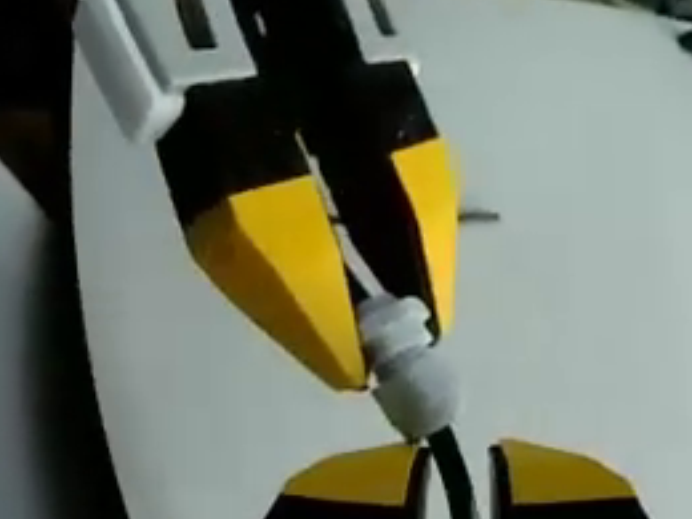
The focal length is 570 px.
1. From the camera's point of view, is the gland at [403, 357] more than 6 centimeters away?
yep
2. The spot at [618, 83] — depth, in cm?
I'd estimate 64.0 centimeters.
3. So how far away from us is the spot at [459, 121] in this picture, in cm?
50.4 centimeters or so.
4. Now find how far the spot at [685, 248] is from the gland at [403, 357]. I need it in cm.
They're about 48.2 centimeters apart.
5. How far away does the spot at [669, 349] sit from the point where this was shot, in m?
0.404 meters from the camera.
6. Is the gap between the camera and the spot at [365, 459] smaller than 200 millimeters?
yep
